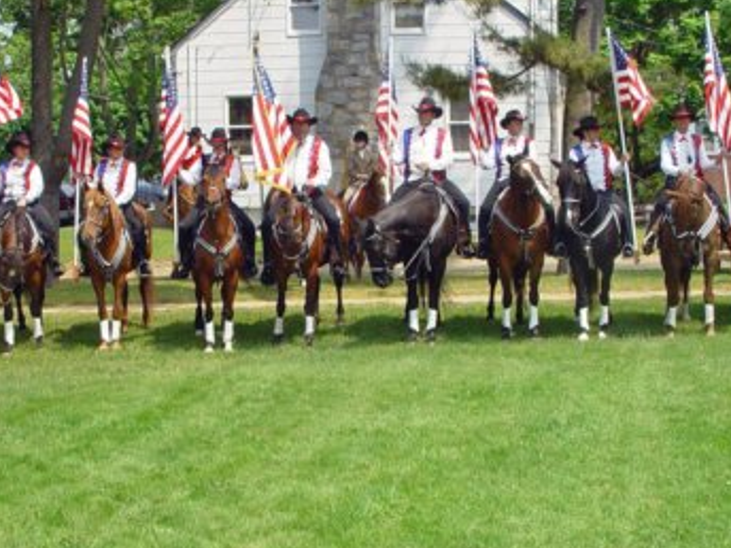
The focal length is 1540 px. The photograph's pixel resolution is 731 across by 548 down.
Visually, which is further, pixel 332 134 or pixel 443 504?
pixel 332 134

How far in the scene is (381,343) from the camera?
20.4 metres

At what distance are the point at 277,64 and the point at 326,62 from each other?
520 cm

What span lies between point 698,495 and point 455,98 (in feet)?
61.6

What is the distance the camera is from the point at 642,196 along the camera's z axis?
49365 mm

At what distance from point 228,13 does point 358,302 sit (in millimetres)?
24019

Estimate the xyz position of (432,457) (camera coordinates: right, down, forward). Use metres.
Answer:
(0.57, 1.56, 13.06)

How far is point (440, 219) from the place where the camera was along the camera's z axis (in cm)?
2041

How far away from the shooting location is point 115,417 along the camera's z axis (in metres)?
15.0

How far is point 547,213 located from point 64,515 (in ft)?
33.6

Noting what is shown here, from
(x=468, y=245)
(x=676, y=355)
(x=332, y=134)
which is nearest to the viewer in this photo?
(x=676, y=355)

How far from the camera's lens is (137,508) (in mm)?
12091

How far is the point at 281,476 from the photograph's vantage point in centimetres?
1273

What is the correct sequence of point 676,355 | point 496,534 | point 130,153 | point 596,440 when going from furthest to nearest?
point 130,153, point 676,355, point 596,440, point 496,534

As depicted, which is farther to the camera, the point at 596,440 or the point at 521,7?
the point at 521,7

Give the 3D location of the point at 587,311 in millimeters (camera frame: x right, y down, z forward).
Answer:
(2916, 489, 20237)

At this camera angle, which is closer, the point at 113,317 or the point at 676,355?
the point at 676,355

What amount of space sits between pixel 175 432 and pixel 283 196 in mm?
6454

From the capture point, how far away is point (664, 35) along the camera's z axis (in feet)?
194

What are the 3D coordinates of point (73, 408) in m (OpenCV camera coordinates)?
(-2.94, 1.36, 15.39)

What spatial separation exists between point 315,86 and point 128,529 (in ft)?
116

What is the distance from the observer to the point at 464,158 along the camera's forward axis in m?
45.1

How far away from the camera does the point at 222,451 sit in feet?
44.8
